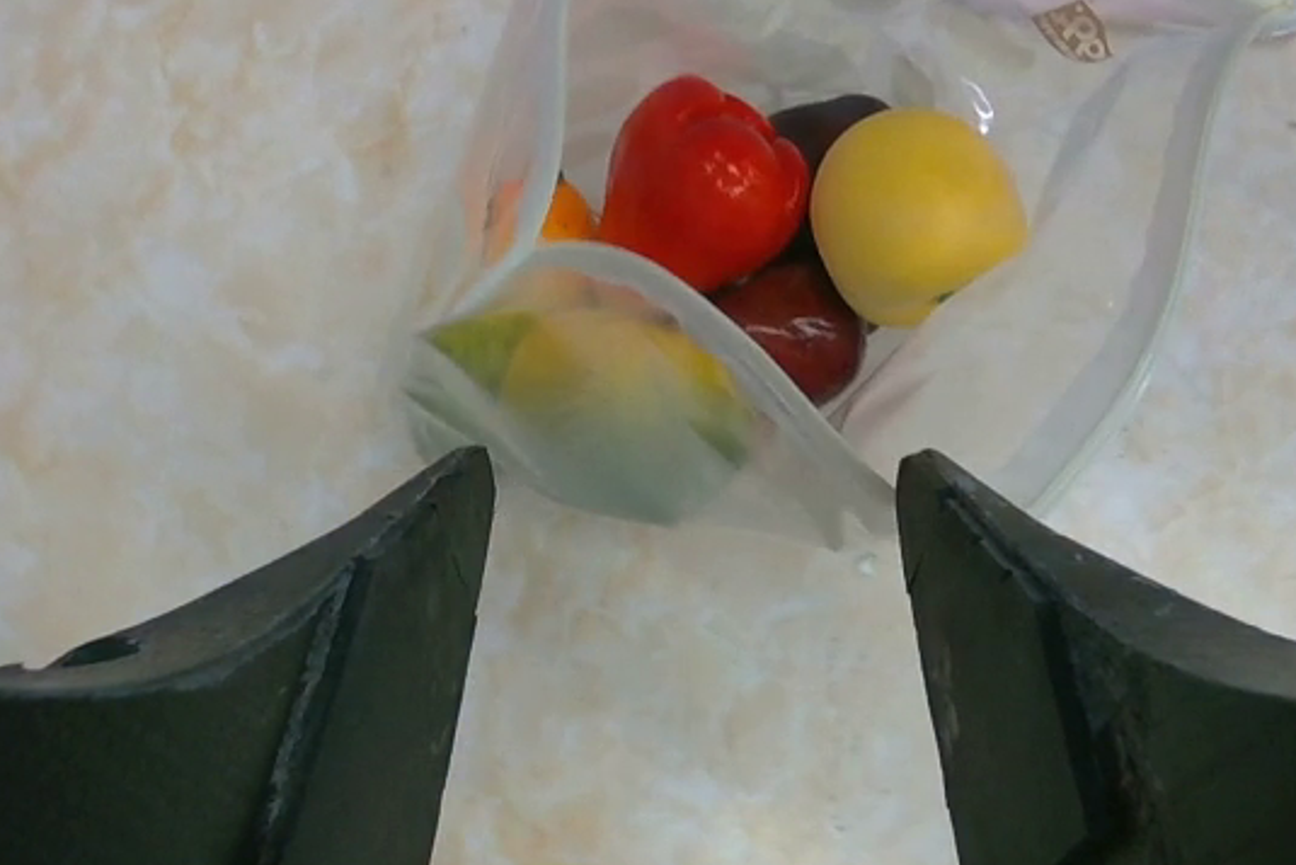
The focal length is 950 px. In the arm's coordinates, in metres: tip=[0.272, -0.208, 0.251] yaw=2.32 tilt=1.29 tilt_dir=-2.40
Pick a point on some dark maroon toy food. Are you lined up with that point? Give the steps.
Dark maroon toy food: pixel (788, 306)
Spot straight below the gripper: (706, 651)
Gap right in the picture: about 0.026 m
Gap up in the picture: about 0.085 m
Picture right, in the arm's axes = (cos(yaw), sin(yaw)) = (cos(2.32), sin(2.32)) = (-0.681, 0.732)
Picture up, in the arm's axes = (-sin(yaw), cos(yaw)) = (-0.732, -0.681)
Move = gap right * picture right + gap up * picture up = 0.026 * (-0.681, 0.732) + 0.085 * (-0.732, -0.681) = (-0.080, -0.039) m
Target = tip + move = (0.272, -0.208) + (-0.080, -0.039) = (0.192, -0.247) m
Distance to move = sqrt((-0.080)^2 + (-0.039)^2) = 0.089 m
Lined up (within 0.02 m)? 0.089 >= 0.02, so no
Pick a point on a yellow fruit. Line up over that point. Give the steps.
Yellow fruit: pixel (916, 209)
Spot straight below the gripper: (706, 651)
Gap right in the picture: about 0.059 m
Gap up in the picture: about 0.097 m
Picture right, in the arm's axes = (cos(yaw), sin(yaw)) = (cos(2.32), sin(2.32)) = (-0.681, 0.732)
Picture up, in the arm's axes = (-sin(yaw), cos(yaw)) = (-0.732, -0.681)
Move = gap right * picture right + gap up * picture up = 0.059 * (-0.681, 0.732) + 0.097 * (-0.732, -0.681) = (-0.111, -0.023) m
Target = tip + move = (0.272, -0.208) + (-0.111, -0.023) = (0.161, -0.231) m
Distance to move = sqrt((-0.111)^2 + (-0.023)^2) = 0.113 m
Lined up before moving (within 0.02 m)? 0.113 >= 0.02, so no
